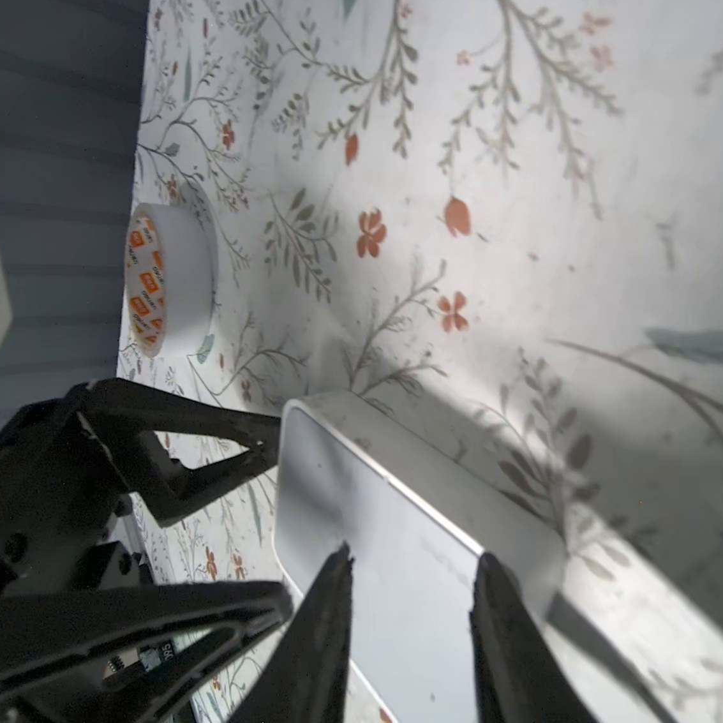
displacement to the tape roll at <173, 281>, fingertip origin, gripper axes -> Left 0.131 m, up 0.002 m, forward 0.167 m
